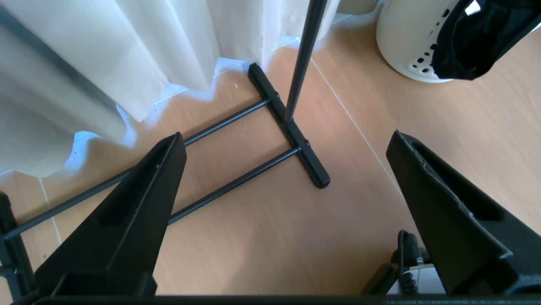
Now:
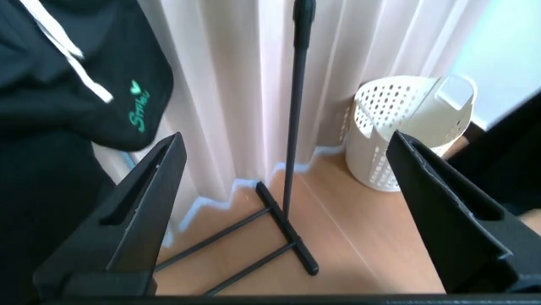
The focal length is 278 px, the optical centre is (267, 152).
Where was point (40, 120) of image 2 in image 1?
out of view
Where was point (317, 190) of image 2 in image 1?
[333, 76]
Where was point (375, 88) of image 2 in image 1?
out of view
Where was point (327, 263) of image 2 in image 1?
[340, 172]
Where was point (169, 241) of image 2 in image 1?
[131, 139]
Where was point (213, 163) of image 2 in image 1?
[176, 28]
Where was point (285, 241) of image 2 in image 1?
[287, 146]
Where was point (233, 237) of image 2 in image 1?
[219, 139]
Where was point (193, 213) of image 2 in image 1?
[163, 105]
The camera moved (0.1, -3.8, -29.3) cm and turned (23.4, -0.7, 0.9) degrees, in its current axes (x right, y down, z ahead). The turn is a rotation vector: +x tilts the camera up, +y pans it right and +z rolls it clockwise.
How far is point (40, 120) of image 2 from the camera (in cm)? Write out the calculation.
Same point in image 1: out of view, so can't triangulate
Depth by eye ≈ 25.8 cm
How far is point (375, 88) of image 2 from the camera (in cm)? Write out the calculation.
Same point in image 1: out of view, so can't triangulate
Depth by eye ≈ 112.9 cm
